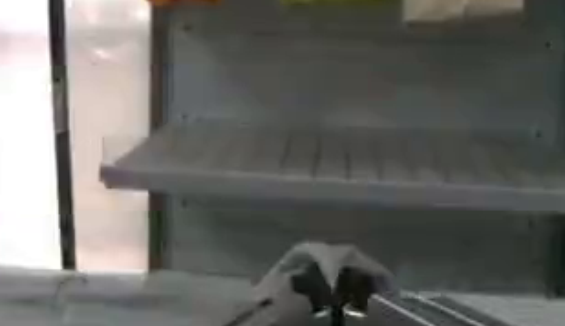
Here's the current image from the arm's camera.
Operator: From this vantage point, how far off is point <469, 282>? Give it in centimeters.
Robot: 138.9 centimeters.
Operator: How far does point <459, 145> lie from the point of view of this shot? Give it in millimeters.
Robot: Roughly 1239 millimeters.
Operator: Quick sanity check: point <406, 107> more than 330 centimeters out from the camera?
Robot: No.
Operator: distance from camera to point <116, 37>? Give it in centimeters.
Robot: The depth is 161.8 centimeters.
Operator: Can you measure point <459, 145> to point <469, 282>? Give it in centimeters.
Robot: It's about 35.4 centimeters.
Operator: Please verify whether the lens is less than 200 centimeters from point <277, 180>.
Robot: Yes.
